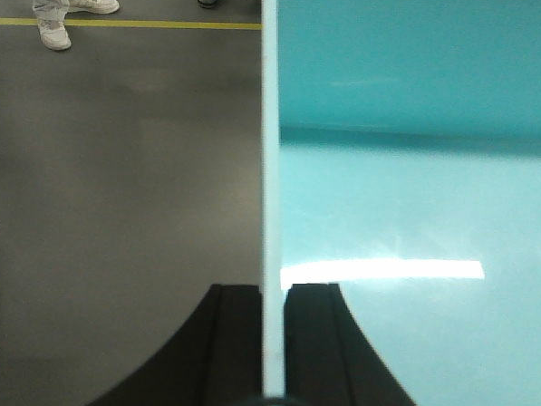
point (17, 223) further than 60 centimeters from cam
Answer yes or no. Yes
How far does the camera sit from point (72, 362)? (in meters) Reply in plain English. The range from the camera to point (72, 362) is 1.212 meters.
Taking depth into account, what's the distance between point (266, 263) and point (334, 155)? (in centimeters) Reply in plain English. The vector from point (266, 263) to point (334, 155) has a length of 14.1 centimeters.
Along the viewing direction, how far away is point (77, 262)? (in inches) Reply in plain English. Looking through the camera, point (77, 262) is about 54.9 inches away.
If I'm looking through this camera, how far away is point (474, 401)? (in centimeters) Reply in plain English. From the lens, point (474, 401) is about 20.3 centimeters away.
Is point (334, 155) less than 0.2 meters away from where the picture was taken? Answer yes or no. No
